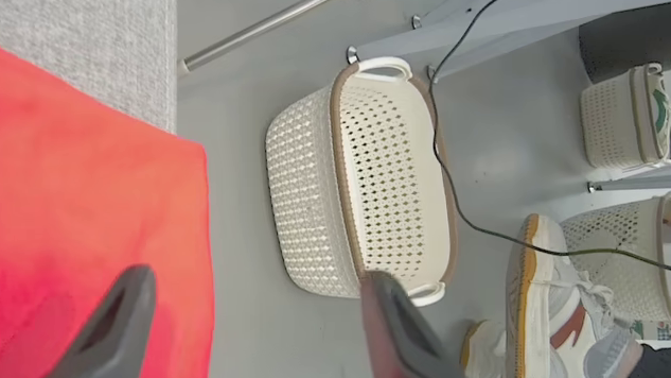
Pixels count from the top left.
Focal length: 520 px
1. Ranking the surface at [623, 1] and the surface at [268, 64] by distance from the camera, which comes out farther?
surface at [268, 64]
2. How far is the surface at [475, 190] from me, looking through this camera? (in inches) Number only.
54.4
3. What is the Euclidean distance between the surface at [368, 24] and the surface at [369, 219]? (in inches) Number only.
17.8
